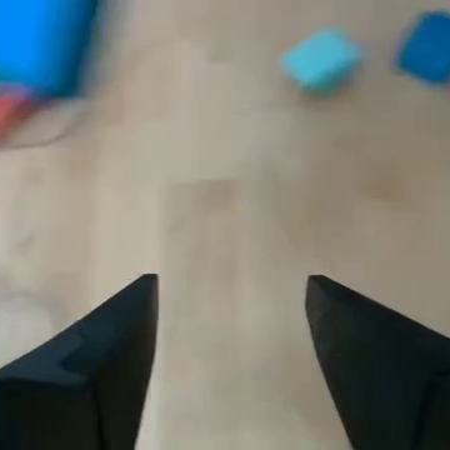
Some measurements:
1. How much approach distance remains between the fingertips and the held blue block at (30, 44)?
Close to 228 mm.
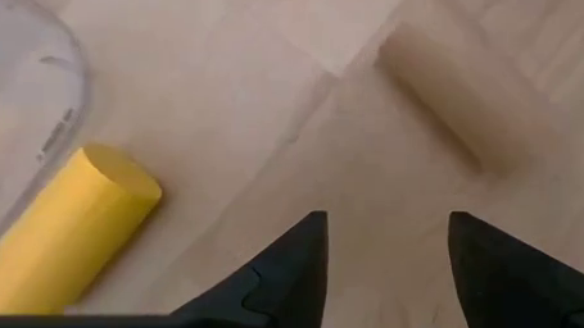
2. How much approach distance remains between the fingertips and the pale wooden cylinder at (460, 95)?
Close to 56 mm.
